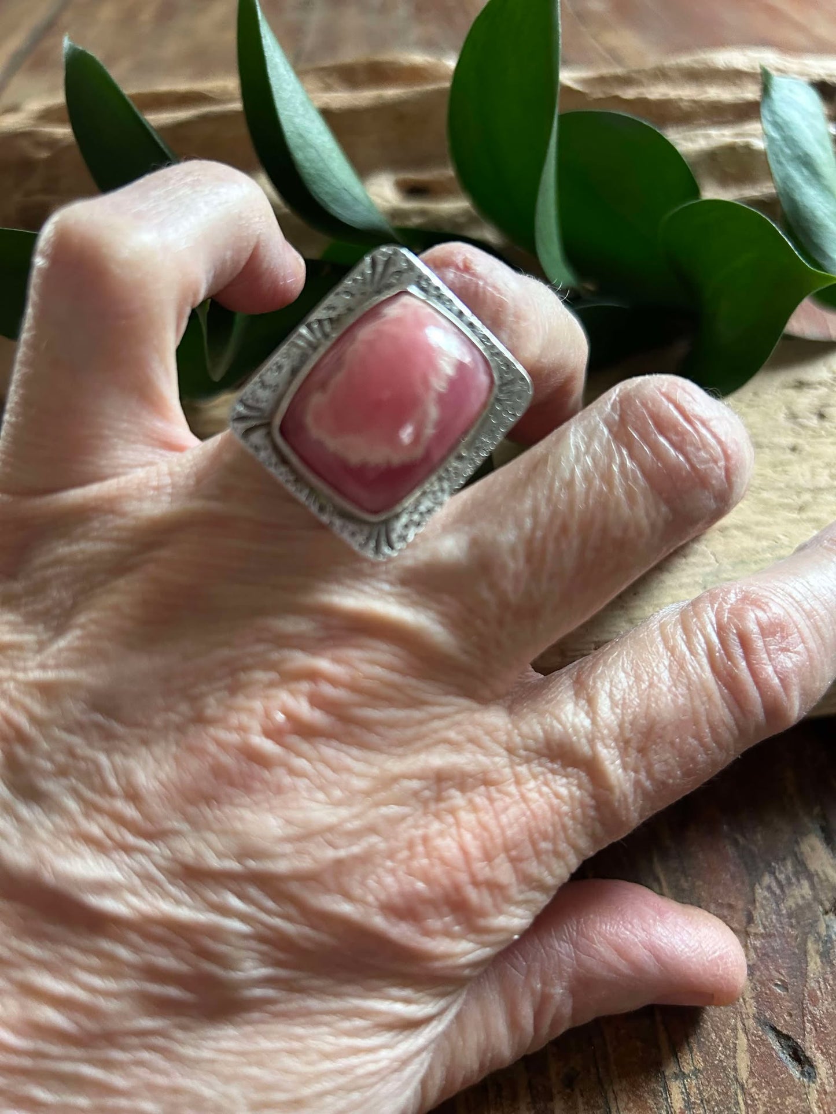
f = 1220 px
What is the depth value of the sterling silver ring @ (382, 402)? 148 millimeters.
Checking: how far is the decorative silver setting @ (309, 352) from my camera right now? 151 millimeters.
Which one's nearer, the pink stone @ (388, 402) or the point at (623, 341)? The pink stone @ (388, 402).
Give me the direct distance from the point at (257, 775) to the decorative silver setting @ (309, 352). 57 millimeters.
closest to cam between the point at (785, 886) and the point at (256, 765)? The point at (256, 765).
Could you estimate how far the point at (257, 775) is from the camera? 164 millimeters.
